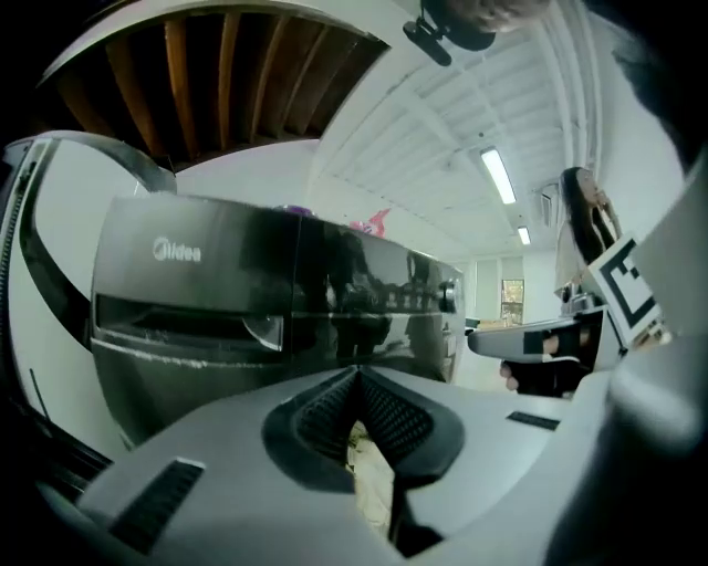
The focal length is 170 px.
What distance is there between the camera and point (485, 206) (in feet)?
7.955

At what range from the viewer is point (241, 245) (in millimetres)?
114

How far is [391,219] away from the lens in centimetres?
351.0

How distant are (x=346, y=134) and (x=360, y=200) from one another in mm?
1470

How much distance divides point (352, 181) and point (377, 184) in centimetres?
42.3

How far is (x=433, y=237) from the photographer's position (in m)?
4.145

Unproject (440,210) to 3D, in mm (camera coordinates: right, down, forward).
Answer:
(1695, -1493, 2959)

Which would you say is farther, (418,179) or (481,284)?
(481,284)

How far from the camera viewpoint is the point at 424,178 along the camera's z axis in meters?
2.164

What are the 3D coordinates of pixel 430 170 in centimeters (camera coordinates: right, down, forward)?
(106.0, -162.0, 197.1)

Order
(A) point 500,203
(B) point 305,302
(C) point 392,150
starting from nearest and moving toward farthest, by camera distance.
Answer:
(B) point 305,302 → (C) point 392,150 → (A) point 500,203

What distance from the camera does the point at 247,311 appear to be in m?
0.118

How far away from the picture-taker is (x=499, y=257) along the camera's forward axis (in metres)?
4.428

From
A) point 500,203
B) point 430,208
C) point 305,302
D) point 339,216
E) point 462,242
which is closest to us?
point 305,302

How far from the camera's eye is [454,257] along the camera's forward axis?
17.107 ft

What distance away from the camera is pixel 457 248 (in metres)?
4.685

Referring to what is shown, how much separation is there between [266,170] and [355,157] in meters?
1.241

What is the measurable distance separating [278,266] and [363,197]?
301.7 cm

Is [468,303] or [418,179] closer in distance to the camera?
[418,179]

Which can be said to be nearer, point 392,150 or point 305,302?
point 305,302

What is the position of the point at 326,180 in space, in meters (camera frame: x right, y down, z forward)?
(-0.444, -1.619, 2.315)

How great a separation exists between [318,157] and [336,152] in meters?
0.249

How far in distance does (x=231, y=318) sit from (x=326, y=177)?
2794 mm
